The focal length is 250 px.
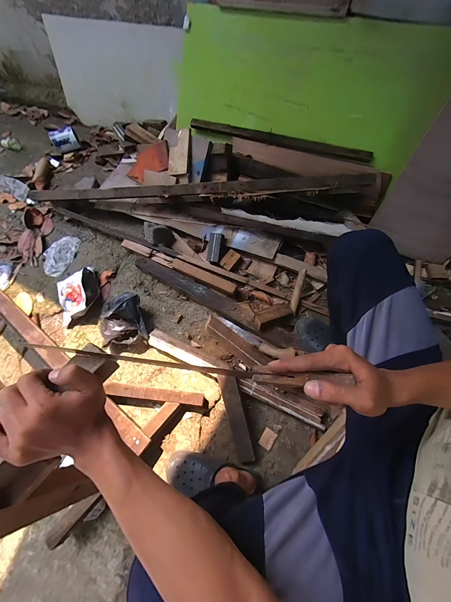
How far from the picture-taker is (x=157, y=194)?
1.022 m

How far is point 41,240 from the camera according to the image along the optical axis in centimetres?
115.9

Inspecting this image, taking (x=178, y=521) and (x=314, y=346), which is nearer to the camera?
(x=178, y=521)

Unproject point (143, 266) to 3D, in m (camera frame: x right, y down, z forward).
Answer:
(-0.341, -0.144, 1.037)

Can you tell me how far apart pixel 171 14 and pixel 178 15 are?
4.2 cm

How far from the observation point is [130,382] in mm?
881

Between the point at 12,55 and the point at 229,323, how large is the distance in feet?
6.696

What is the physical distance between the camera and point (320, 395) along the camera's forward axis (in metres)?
0.265

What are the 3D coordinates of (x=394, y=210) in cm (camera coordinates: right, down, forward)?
(65.8, -35.2, 97.1)

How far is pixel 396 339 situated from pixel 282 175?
0.825 m

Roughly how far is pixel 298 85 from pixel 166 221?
750mm

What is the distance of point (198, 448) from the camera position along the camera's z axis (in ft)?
2.616

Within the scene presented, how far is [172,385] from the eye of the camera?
2.877 ft

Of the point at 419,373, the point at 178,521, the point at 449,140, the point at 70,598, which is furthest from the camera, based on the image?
the point at 449,140

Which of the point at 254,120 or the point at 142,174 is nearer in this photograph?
the point at 254,120

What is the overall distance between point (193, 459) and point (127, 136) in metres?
1.469

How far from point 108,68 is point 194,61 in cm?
59.8

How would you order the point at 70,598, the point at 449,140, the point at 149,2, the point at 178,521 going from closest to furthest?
1. the point at 178,521
2. the point at 70,598
3. the point at 449,140
4. the point at 149,2

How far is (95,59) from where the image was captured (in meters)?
1.256

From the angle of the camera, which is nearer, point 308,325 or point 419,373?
point 419,373

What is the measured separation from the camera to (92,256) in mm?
1140

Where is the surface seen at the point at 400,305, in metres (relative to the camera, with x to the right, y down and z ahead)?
(0.316, 0.009, 0.451)

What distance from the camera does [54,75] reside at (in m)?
1.430
